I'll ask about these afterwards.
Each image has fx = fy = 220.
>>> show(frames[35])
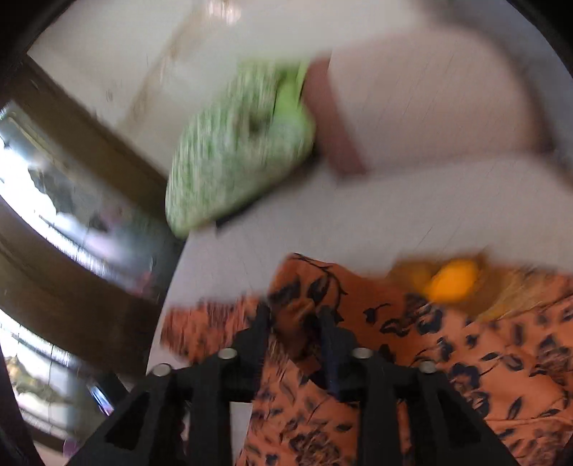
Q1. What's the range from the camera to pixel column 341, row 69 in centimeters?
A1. About 36.7 centimeters

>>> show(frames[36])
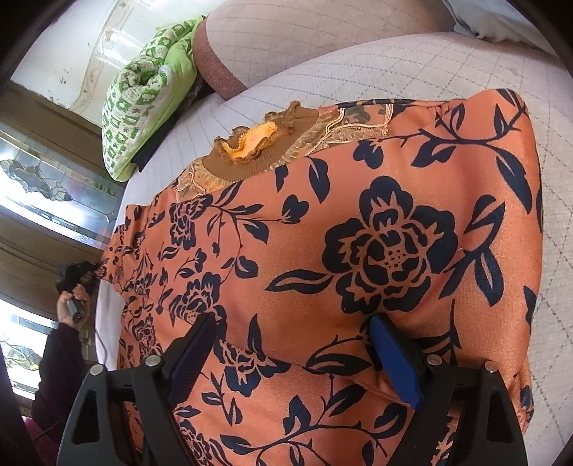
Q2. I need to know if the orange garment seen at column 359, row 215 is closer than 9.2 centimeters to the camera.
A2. No

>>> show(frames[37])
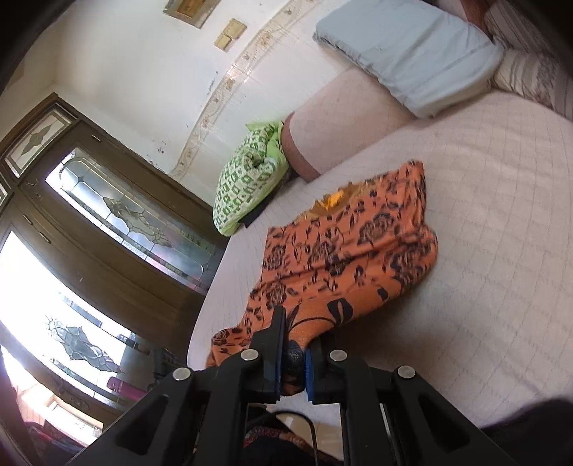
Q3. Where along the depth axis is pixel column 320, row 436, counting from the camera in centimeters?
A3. About 20.9 centimeters

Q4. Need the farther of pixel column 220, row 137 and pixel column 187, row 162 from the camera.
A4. Pixel column 187, row 162

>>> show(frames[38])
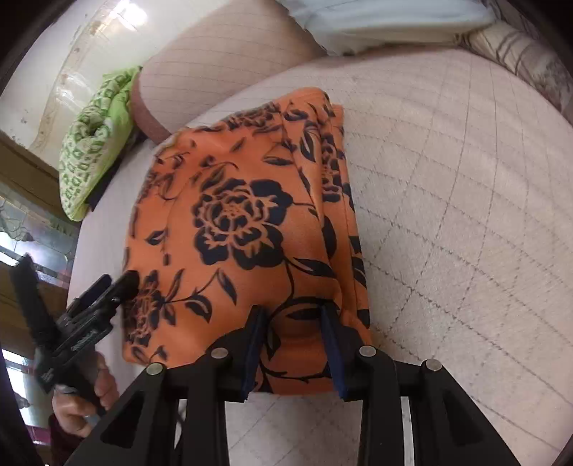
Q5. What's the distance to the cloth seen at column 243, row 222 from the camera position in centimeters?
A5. About 13.4 centimeters

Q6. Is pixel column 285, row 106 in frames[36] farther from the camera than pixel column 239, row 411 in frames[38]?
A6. Yes

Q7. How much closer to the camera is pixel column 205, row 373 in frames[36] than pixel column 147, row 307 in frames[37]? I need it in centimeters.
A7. 91.0 centimeters

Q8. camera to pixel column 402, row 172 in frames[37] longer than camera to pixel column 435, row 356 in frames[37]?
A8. Yes

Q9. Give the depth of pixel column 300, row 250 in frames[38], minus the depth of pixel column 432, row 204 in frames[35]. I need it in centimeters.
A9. -17.4 centimeters

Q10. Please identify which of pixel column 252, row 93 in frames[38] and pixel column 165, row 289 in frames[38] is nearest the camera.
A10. Pixel column 165, row 289 in frames[38]

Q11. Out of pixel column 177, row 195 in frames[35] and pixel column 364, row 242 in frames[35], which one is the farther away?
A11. Pixel column 177, row 195 in frames[35]

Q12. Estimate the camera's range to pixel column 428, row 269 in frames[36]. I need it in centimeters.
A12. About 9.4 centimeters

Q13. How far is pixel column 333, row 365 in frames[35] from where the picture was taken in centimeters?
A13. About 6.9 centimeters

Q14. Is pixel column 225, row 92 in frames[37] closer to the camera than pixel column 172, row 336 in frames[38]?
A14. No

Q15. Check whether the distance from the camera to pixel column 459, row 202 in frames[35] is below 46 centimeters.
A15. Yes

